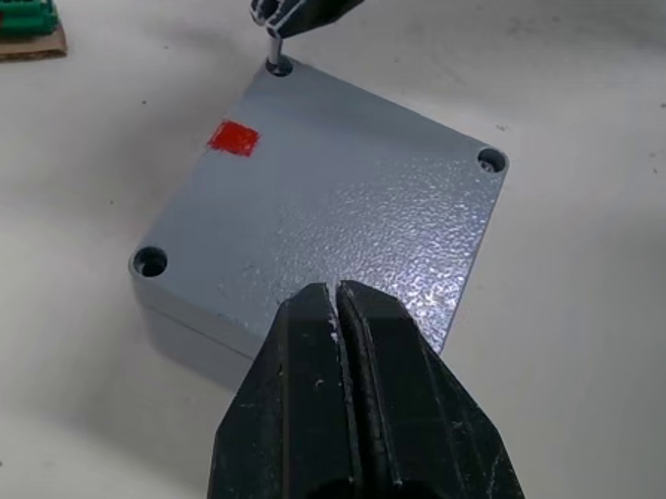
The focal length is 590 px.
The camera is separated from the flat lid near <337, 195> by 14.3 centimetres.
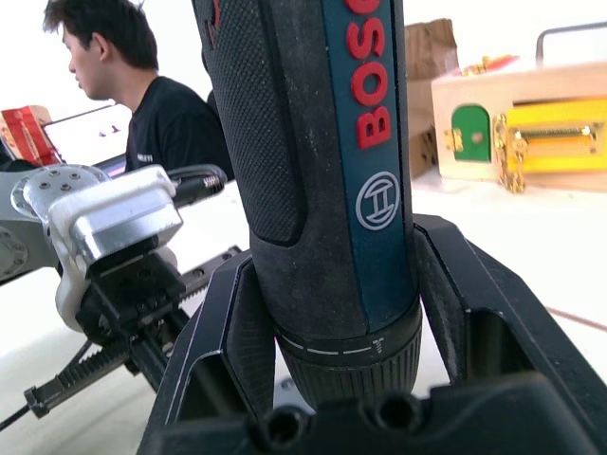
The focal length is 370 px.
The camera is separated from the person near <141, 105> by 92.9 centimetres.
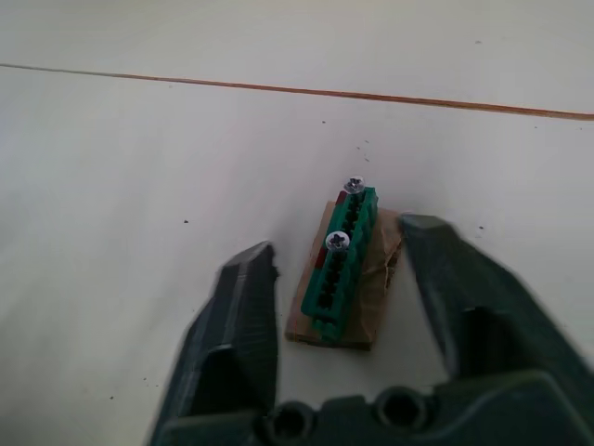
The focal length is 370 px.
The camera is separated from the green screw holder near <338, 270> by 9.5 centimetres.
